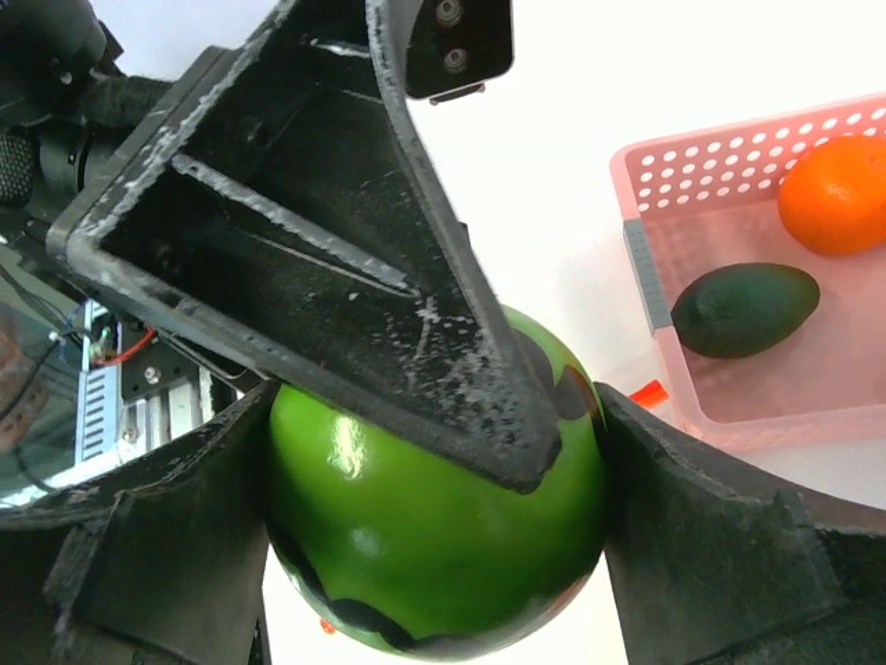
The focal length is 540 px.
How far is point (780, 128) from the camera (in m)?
0.362
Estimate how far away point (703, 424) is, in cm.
27.6
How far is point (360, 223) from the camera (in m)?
0.099
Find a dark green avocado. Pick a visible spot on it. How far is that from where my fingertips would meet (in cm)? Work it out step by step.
Where the fingertips would meet: pixel (440, 393), depth ~ 14.9 cm
Dark green avocado: pixel (742, 308), depth ~ 33.0 cm
Forward = object depth - fingertip depth = 33.0 - 14.9 = 18.1 cm
Right of the fingertips ~ 18.3 cm
Down from the fingertips ~ -3.2 cm
Straight-line distance = sqrt(forward**2 + right**2 + down**2) = sqrt(18.1**2 + 18.3**2 + (-3.2)**2) = 25.9 cm
